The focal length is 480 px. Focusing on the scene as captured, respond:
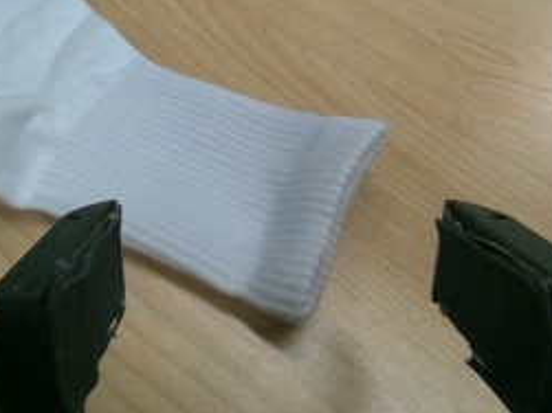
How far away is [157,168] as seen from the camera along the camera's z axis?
16.2 centimetres

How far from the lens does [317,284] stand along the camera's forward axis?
135 mm

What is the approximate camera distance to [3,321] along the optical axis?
6.1cm

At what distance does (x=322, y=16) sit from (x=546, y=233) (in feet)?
0.422

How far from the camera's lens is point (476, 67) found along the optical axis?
0.209 metres

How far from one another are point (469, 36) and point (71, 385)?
0.704ft

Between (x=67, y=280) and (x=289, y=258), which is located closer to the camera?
(x=67, y=280)

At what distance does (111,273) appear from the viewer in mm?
83

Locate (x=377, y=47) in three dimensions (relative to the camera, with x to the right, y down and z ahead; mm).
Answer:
(43, -69, 211)

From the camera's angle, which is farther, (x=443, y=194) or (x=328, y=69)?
(x=328, y=69)

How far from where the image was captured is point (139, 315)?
14.9 cm

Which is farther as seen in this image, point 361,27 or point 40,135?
point 361,27

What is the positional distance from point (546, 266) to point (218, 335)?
9.9 cm

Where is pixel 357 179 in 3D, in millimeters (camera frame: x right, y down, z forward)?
(25, -8, 150)

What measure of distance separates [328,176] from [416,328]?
0.181 feet

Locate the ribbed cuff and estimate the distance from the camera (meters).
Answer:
[302,214], 0.145 meters

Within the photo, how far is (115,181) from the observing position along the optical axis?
0.159 m

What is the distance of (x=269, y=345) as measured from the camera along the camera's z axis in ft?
0.483
